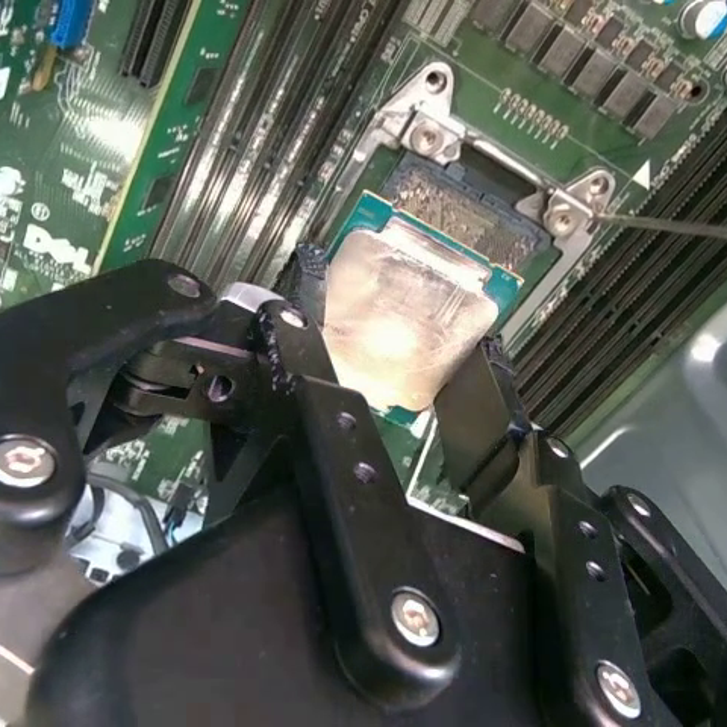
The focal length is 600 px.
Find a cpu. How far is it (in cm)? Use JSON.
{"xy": [394, 311], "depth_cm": 14.3}
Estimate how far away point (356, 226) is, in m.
0.135
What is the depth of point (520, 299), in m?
0.192
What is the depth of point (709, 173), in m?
0.168
